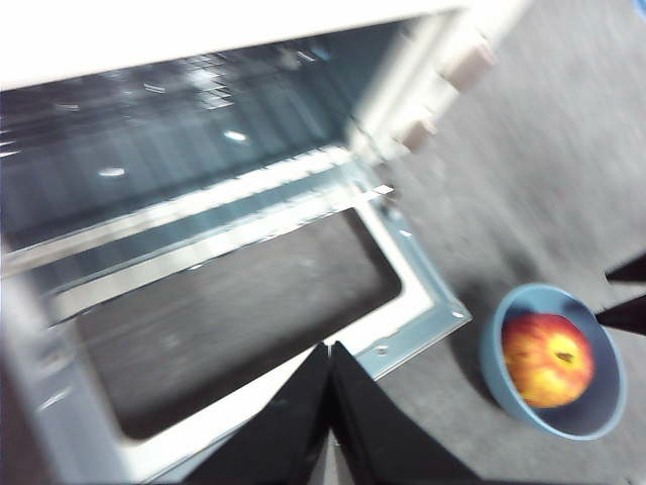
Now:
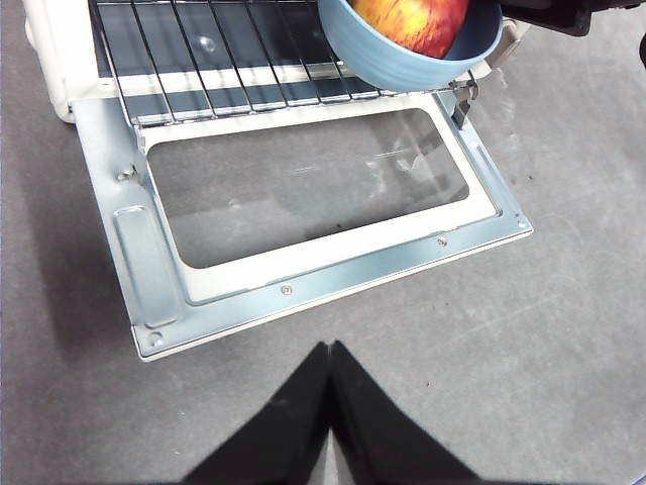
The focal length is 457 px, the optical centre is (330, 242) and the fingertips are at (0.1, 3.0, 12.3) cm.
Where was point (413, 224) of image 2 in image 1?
[356, 334]
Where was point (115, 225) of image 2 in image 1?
[41, 427]
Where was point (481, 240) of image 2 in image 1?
[422, 340]
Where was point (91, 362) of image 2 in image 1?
out of view
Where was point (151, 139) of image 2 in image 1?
[73, 309]
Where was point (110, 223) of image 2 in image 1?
[36, 424]
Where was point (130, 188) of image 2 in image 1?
[55, 370]
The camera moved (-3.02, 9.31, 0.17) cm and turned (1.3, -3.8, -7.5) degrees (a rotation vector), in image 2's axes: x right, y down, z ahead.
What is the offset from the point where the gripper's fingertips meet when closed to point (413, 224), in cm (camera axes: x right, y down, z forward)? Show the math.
Same point in image 1: (356, 334)
Lens distortion: small
With the camera's turn undone = (356, 334) rotated by (-1.3, 3.8, 7.5) degrees = (374, 350)
Disparity in y = 350 - 224 = 126 px
Pixels from centre = 350 - 242 = 108 px
Depth = (focal length × move down - pixels from centre × move ahead) / disparity = (457 × 9.31 - 108 × 0.17) / 126 = (4254.67 - 18.36) / 126 = 4236.31 / 126 = 33.6 cm
Right of the camera = (x - centre x) × depth / focal length = (413 - 330) × 33.6 / 457 = 6.1 cm
Down from the camera = (y - centre y) × depth / focal length = (224 - 242) × 33.6 / 457 = -1.3 cm
From the fingertips = (right, down, depth) - fingertips = (6.1, -1.3, 33.6) - (0.1, 3.0, 12.3) = (6.0, -4.3, 21.3) cm
Between the fingers? no
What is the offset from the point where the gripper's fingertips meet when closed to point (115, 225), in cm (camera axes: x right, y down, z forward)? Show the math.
Same point in image 1: (41, 427)
Lens distortion: small
With the camera's turn undone = (41, 427) rotated by (-1.3, 3.8, 7.5) degrees = (58, 395)
Disparity in y = 395 - 225 = 170 px
Pixels from centre = 395 - 242 = 153 px
Depth = (focal length × move down - pixels from centre × move ahead) / disparity = (457 × 9.31 - 153 × 0.17) / 170 = (4254.67 - 26.01) / 170 = 4228.66 / 170 = 24.9 cm
Right of the camera = (x - centre x) × depth / focal length = (115 - 330) × 24.9 / 457 = -11.7 cm
Down from the camera = (y - centre y) × depth / focal length = (225 - 242) × 24.9 / 457 = -0.9 cm
From the fingertips = (right, down, depth) - fingertips = (-11.7, -0.9, 24.9) - (0.1, 3.0, 12.3) = (-11.8, -3.9, 12.6) cm
Between the fingers? no
